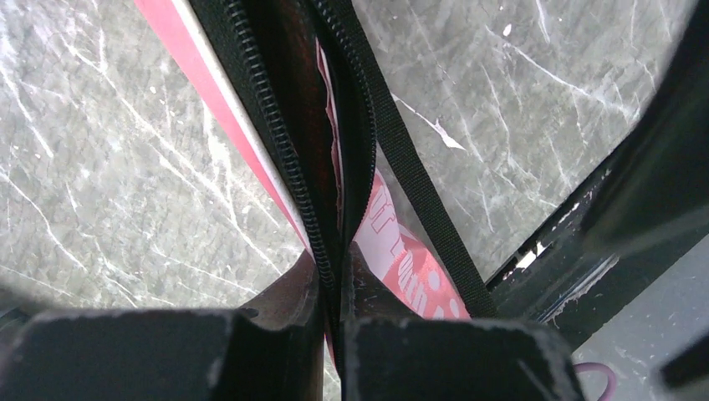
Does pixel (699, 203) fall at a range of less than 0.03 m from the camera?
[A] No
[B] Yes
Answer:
A
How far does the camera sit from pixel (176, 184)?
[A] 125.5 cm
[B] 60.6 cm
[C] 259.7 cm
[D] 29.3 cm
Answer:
D
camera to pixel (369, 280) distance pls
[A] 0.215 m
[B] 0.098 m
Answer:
B
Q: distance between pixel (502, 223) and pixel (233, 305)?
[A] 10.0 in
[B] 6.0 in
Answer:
A
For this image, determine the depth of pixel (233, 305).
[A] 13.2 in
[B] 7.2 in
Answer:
A
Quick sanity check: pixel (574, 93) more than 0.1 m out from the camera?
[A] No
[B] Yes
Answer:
B
